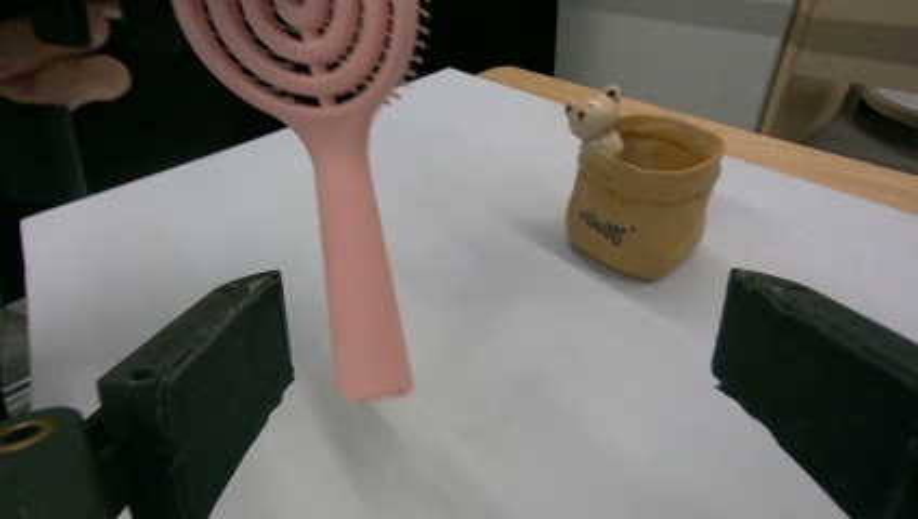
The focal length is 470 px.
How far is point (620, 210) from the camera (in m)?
0.266
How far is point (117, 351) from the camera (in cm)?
29.3
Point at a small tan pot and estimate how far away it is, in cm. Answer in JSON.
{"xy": [641, 189], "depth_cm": 25.1}
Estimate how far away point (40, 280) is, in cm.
36.2
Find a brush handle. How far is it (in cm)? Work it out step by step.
Position in the image: (369, 338)
Edge pixels: (335, 133), (377, 398)
Span in pixels = sqrt((377 - 335)**2 + (398 - 133)**2) = 268 px
Physical span ~ 9.6 cm
Distance = focal length * physical span / span in pixels = 470 * 9.6 / 268 = 16.8 cm
